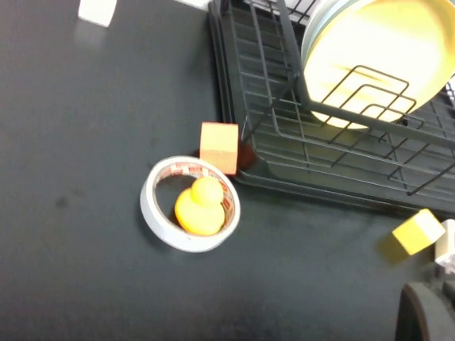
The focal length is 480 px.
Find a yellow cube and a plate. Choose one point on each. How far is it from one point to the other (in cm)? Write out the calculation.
Yellow cube: pixel (421, 231), depth: about 55.8 cm
Plate: pixel (408, 40), depth: about 56.0 cm
Gap in the image plane: about 22.3 cm
Depth gap = 56.0 - 55.8 = 0.2 cm
Total distance = sqrt(gap in the image plane^2 + depth gap^2) = sqrt(22.3^2 + 0.2^2) = 22.3 cm
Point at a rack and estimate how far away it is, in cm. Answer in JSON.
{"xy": [422, 158], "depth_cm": 69.4}
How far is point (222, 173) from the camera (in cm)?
48.5
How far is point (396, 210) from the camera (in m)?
0.604
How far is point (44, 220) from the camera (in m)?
0.377
